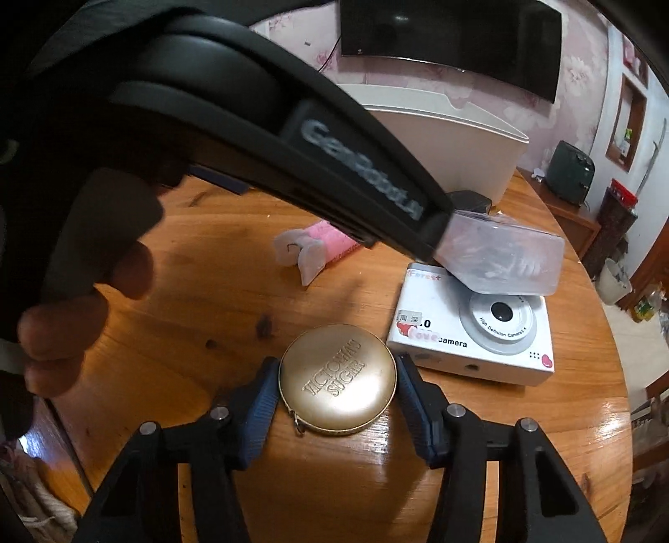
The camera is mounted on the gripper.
depth from camera for pixel (374, 484)
A. 16.5 cm
B. 8.8 cm
Answer: B
For this image, is pixel (364, 516) less than 16 cm away from the camera?
A. Yes
B. No
Answer: A
I'd like the distance from the camera to the round wooden table at (188, 313).
A. 14.5 cm
B. 27.0 cm
C. 7.8 cm
D. 50.4 cm
Answer: A
How far do you reckon pixel (261, 475) is from pixel (374, 484)?
A. 7.6 cm
B. 11.4 cm
C. 5.0 cm
Answer: C
